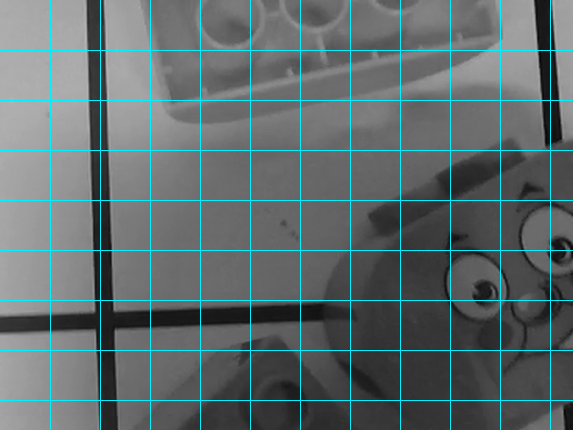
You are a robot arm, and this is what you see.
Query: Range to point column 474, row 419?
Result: 4.1 inches.
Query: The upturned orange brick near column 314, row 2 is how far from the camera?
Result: 4.8 inches.
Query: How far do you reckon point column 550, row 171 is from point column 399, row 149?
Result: 1.4 inches.
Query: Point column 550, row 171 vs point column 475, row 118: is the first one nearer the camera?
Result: Yes.
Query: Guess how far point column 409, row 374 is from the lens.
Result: 4.0 inches.
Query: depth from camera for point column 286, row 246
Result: 5.3 inches.
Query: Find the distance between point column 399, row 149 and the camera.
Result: 5.5 inches.
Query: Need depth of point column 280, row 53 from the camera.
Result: 4.7 inches.
